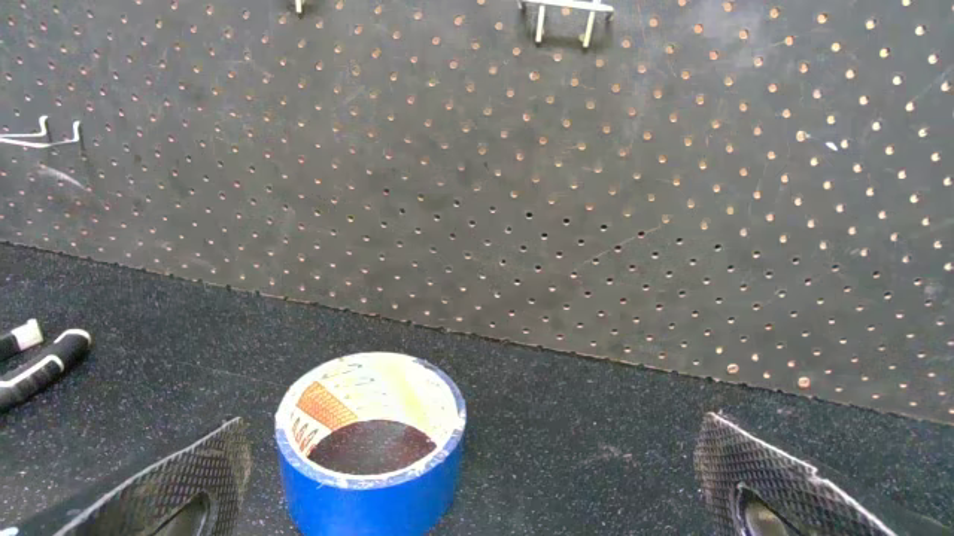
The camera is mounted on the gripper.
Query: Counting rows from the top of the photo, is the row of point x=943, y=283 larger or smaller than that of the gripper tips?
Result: Smaller.
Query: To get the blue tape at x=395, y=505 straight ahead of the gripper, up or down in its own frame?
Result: Down.
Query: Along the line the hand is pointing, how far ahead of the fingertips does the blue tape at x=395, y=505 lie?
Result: About 6.3 cm.
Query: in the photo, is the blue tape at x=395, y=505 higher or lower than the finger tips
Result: Lower.
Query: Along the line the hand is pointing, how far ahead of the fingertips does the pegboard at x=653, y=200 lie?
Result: About 23.3 cm.
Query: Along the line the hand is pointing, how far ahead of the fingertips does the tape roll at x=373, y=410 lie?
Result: About 13.7 cm.
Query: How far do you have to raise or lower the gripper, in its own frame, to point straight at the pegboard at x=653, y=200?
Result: Down: 3.6 cm.
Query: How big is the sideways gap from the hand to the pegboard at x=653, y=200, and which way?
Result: Right: 11.3 cm.
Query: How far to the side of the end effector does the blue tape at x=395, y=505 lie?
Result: Left: 3.5 cm.
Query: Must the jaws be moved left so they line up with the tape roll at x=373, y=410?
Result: Yes.
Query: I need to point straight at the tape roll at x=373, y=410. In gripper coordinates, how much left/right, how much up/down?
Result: Left: 6.1 cm, then down: 13.1 cm.
